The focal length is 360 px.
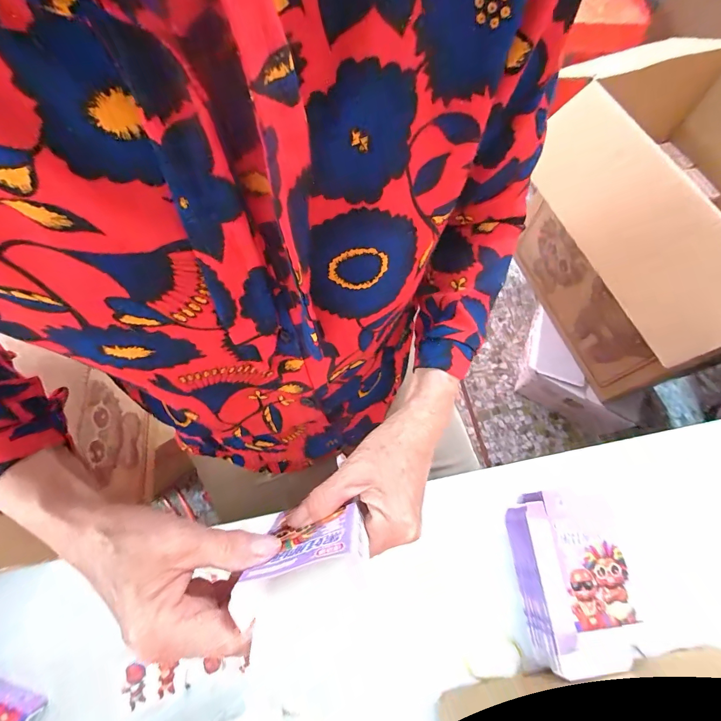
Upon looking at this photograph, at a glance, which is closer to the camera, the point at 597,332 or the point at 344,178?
the point at 344,178

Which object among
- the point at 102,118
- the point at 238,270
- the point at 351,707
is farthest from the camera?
the point at 351,707

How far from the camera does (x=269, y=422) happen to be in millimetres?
329

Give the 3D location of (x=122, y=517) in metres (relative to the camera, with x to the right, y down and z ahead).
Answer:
(-0.139, 0.092, 0.210)

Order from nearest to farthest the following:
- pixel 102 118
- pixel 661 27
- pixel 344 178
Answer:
pixel 102 118, pixel 344 178, pixel 661 27

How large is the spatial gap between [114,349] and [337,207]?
15.6 centimetres

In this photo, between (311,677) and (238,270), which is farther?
(311,677)

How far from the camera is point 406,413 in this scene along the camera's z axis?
0.885ft

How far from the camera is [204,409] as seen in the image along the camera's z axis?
0.957ft

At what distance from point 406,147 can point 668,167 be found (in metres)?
0.62

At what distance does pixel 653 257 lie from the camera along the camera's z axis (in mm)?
575

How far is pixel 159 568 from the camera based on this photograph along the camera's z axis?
0.645 feet

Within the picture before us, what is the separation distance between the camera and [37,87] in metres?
0.13

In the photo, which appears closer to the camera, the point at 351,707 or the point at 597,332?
the point at 351,707

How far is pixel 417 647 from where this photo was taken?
0.34 meters

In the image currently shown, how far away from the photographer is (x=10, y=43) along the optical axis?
0.12m

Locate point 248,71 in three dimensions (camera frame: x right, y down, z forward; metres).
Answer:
(-0.035, -0.090, 0.112)

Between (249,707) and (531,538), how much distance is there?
0.922 ft

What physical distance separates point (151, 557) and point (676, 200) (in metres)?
0.79

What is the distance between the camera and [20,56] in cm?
12.0

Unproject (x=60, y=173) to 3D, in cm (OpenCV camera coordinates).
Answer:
(-12.3, -7.7, 14.7)

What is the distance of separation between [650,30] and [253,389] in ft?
4.22

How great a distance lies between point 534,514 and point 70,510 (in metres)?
0.36
